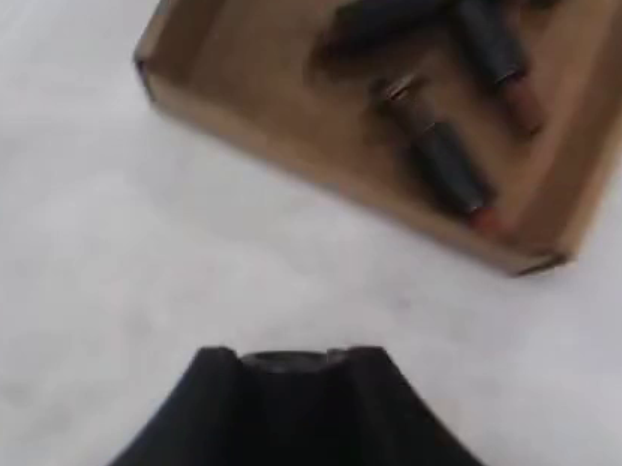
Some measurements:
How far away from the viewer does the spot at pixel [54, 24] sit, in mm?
266 millimeters
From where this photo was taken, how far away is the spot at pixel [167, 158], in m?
0.262 meters
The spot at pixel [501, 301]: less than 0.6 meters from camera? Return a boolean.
true
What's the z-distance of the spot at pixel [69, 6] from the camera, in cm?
26.8 centimeters
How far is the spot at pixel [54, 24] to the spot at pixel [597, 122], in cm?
19.6 centimeters
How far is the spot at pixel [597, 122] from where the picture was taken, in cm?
25.1 centimeters
